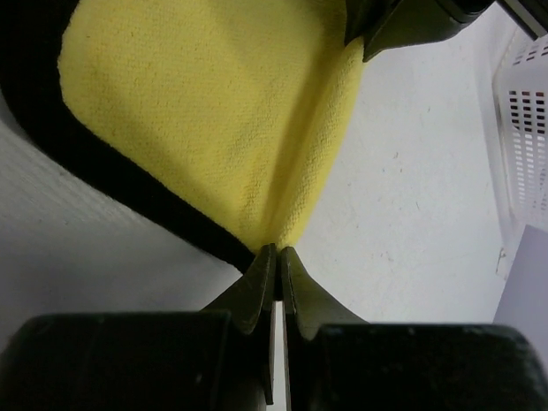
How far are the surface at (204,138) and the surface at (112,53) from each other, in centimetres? 4.6
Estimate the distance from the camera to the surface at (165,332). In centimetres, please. 3.3
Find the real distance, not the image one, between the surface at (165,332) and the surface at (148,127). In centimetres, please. 11.5
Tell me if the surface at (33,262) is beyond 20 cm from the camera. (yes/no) No.
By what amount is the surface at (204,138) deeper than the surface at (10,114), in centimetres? 4.7
